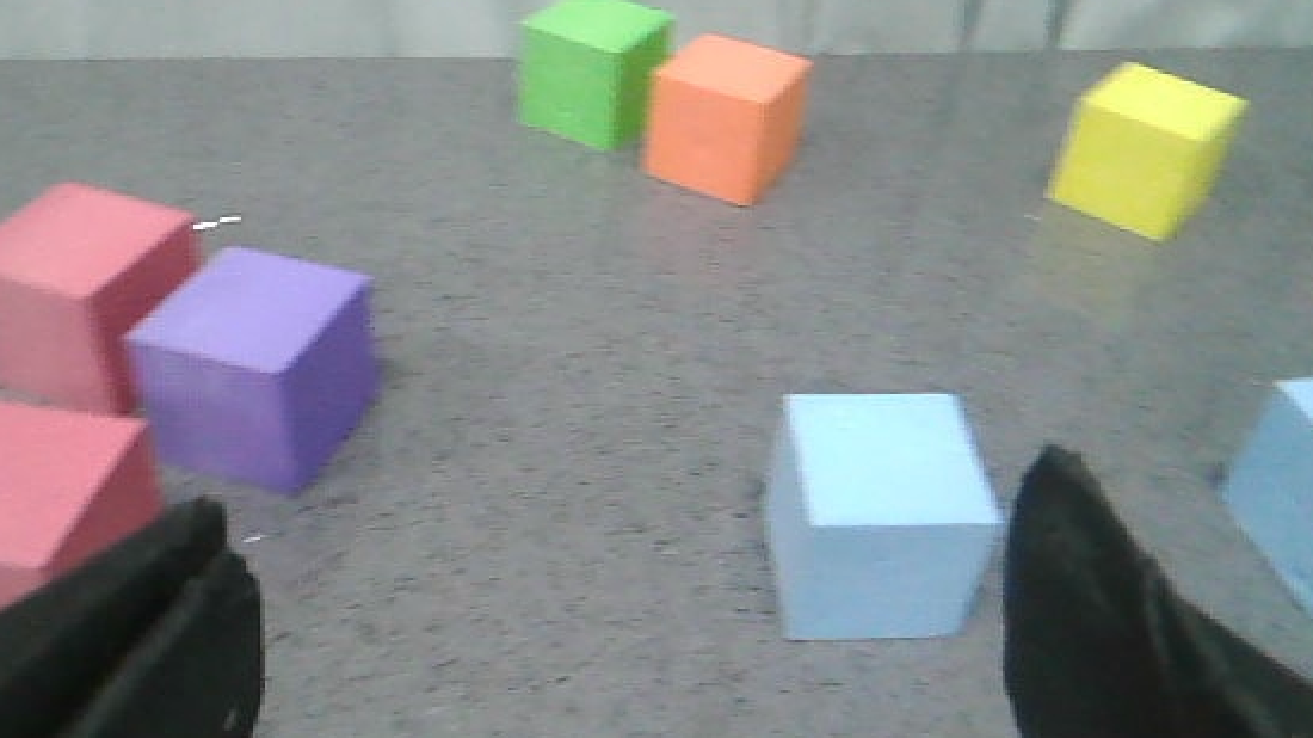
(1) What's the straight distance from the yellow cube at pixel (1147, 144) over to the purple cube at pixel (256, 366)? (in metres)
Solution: 0.428 m
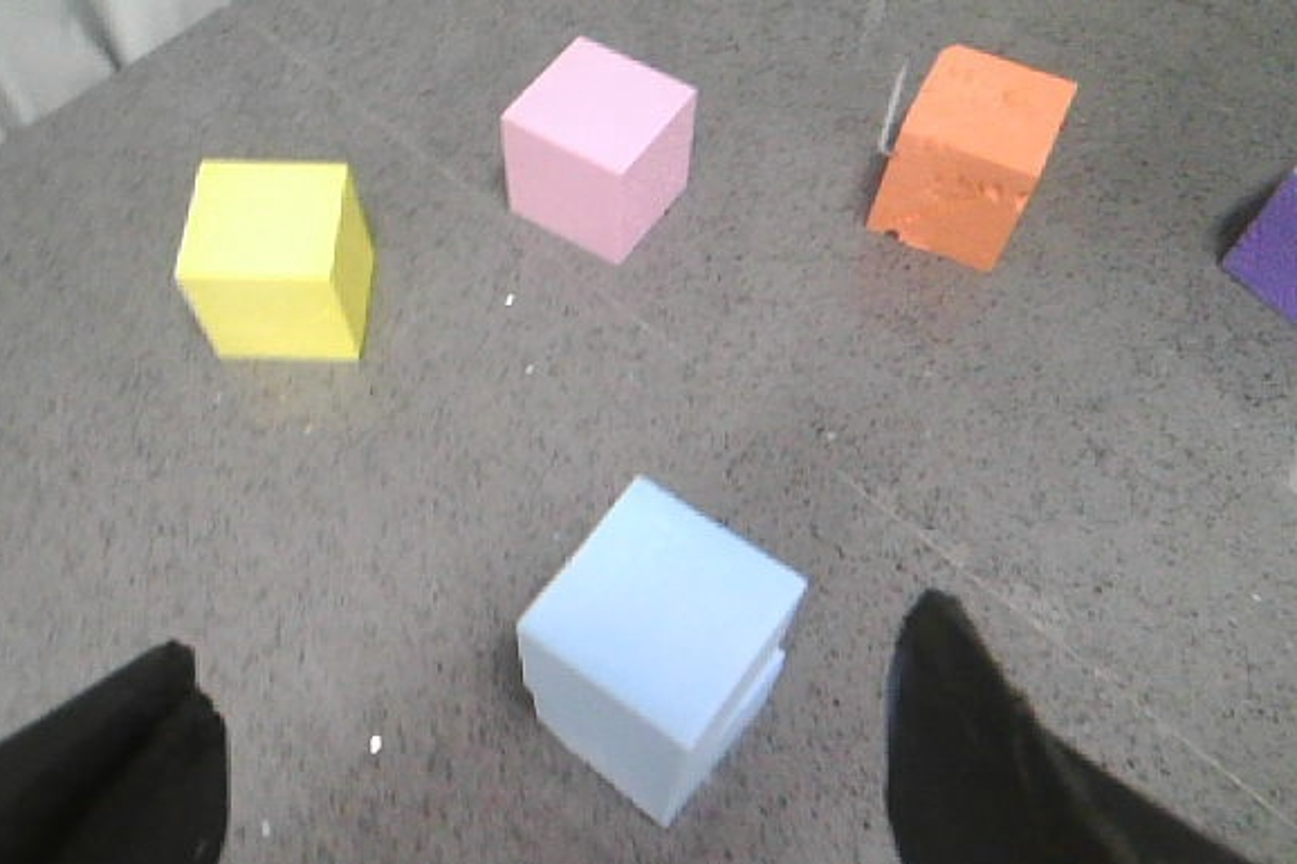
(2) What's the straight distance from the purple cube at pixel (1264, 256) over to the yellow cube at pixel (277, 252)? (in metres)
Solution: 0.419 m
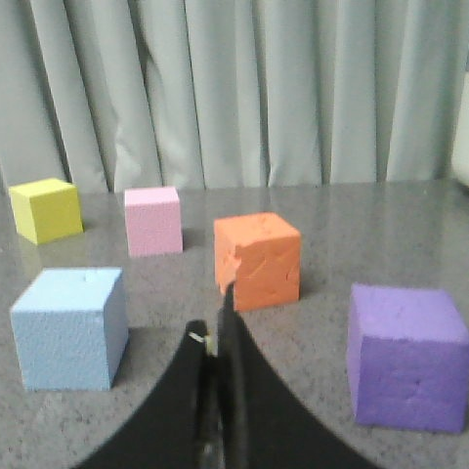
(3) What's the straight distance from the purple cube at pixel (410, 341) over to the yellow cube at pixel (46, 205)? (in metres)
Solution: 0.443 m
